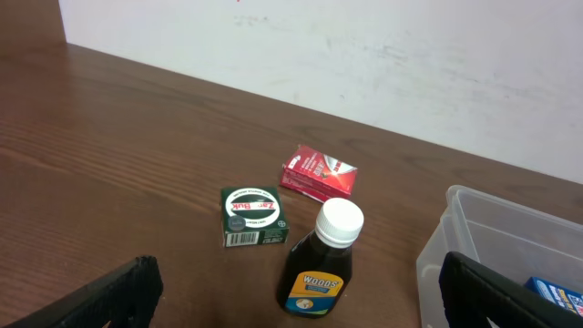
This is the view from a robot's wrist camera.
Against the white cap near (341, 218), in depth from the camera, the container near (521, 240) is farther.
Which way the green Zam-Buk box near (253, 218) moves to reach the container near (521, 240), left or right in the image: right.
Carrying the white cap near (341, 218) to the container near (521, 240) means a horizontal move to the right in the frame.
